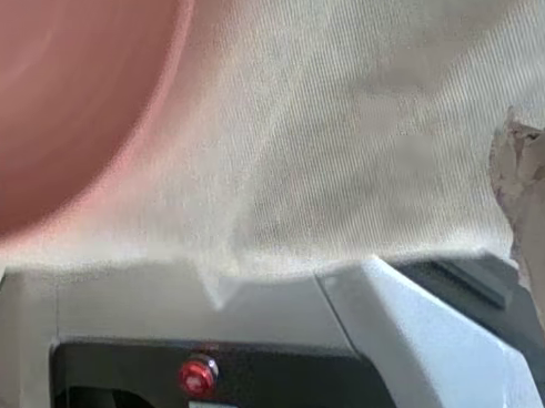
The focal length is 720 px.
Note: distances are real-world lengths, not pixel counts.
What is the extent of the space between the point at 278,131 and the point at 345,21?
0.030m

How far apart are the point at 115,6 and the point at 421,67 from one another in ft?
0.230

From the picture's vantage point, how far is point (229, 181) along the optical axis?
172 millimetres

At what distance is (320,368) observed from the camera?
495 mm

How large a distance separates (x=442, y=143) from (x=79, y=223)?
94mm

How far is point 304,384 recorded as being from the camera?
507 millimetres

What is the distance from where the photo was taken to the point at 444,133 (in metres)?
0.155

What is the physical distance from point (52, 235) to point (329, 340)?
1.037ft

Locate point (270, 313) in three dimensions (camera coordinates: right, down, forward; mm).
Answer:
(-3, 73, 487)

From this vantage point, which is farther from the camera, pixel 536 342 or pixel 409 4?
pixel 536 342

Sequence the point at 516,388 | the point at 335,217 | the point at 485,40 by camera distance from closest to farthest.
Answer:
the point at 485,40 < the point at 335,217 < the point at 516,388

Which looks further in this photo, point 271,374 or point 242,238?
point 271,374

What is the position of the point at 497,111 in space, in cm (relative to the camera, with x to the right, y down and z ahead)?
(4.5, -1.9, 14.9)

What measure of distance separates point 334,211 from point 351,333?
1.029 feet

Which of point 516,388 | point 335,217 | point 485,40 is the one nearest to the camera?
point 485,40

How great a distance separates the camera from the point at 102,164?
0.179 meters

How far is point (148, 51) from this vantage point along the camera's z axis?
16.2 cm

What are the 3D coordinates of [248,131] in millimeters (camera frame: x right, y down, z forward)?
(-6, -17, 164)

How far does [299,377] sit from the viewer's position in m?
0.505

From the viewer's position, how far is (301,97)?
157mm

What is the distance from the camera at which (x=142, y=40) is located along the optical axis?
0.161m

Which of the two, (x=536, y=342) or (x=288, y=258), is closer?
(x=288, y=258)

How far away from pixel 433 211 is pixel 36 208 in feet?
0.339
